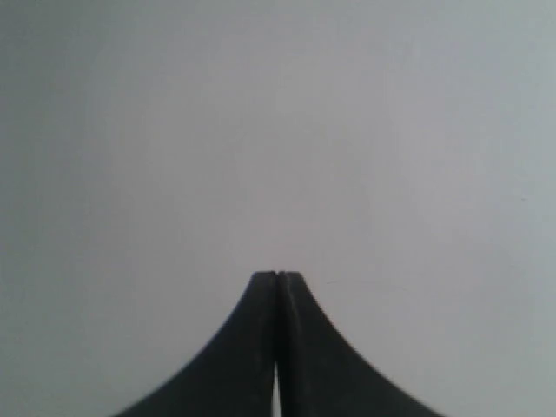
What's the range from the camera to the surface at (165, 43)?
That's 49.0 cm.
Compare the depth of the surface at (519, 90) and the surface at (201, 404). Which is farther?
My answer is the surface at (519, 90).
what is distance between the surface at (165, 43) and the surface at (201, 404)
Somewhere around 48.7 cm.
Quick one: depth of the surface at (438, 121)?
I'd say 50.2 cm.
